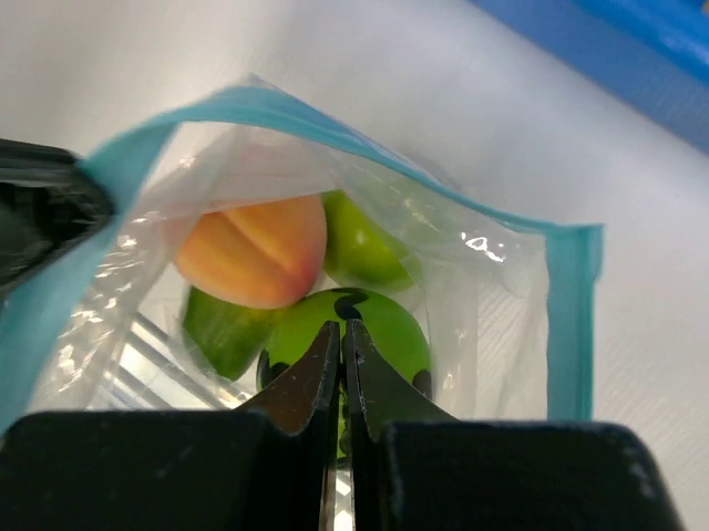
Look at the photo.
[request] For this image, determine the depth of pixel (x=304, y=366). Use cm. A rough figure will do. Don't use digits.
[reply] ten centimetres
[request] How far is pixel (x=575, y=407) from where the picture was taken? Use cm. A rough figure will do. Don't use digits.
[reply] twenty-eight centimetres
[request] Can you estimate how far pixel (x=304, y=366) is from pixel (x=300, y=248)? Use cm. A rough figure will do. Don't use digits.
[reply] ten centimetres
